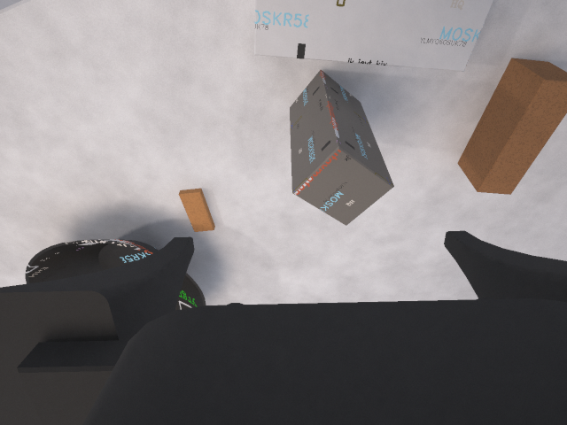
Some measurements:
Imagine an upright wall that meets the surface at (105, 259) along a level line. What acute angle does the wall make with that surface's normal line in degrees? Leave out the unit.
0

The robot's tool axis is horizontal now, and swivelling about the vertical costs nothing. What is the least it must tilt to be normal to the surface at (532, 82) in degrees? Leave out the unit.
0

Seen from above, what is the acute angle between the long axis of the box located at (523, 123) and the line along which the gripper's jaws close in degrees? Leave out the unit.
83

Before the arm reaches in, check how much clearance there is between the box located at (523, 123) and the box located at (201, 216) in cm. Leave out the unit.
24.8

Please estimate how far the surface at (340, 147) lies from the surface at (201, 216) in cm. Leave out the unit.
21.6

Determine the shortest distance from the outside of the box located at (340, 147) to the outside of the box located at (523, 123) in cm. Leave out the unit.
10.6

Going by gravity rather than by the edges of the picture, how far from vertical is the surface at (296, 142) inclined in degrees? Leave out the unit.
0

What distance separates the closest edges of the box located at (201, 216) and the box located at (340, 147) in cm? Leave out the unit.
12.1

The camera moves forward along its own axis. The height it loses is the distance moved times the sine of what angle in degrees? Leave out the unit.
48

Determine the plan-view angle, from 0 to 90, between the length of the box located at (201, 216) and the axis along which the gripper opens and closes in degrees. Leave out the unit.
84

